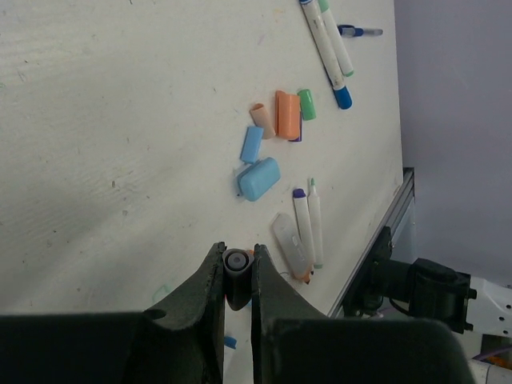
Q: In which direction and by how much should the end effector translate sideways to align with the small dark pen cap at (236, 266)? Measure in millimeters.
A: 1mm to the left
